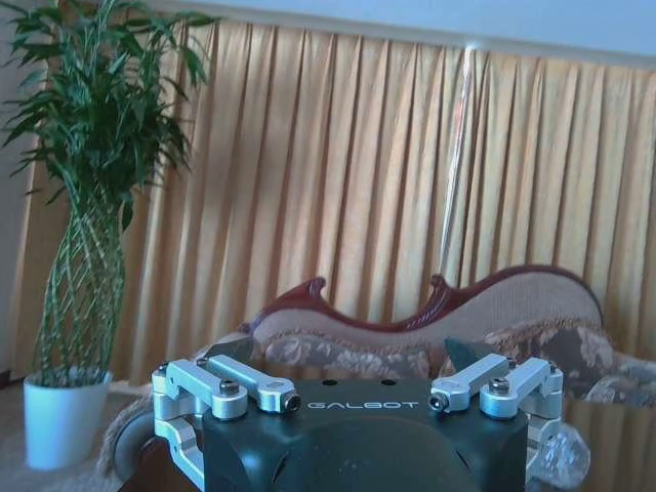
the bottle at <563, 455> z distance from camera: 0.4 m
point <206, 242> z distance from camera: 2.5 m
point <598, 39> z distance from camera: 2.1 m
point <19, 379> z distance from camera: 2.4 m
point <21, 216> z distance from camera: 2.4 m
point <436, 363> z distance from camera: 1.7 m
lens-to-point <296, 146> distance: 2.5 m
